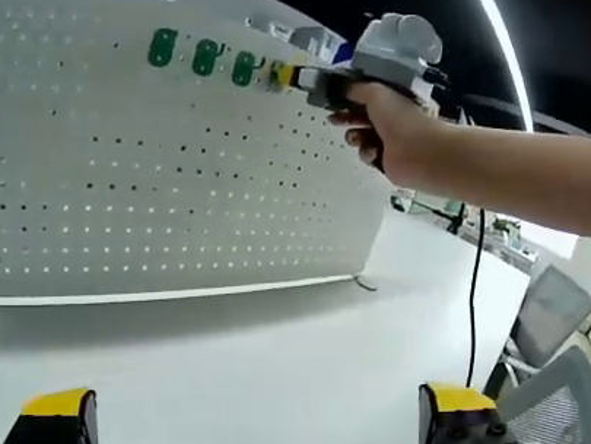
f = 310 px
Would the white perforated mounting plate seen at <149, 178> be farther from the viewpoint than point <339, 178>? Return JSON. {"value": false}
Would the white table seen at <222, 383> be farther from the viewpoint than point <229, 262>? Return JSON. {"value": false}
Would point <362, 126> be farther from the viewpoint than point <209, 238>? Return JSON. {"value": false}
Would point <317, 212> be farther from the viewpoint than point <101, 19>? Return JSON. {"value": true}
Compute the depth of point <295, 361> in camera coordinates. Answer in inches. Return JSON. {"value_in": 13.7}
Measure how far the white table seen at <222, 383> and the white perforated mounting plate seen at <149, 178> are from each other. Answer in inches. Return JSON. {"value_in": 9.4}
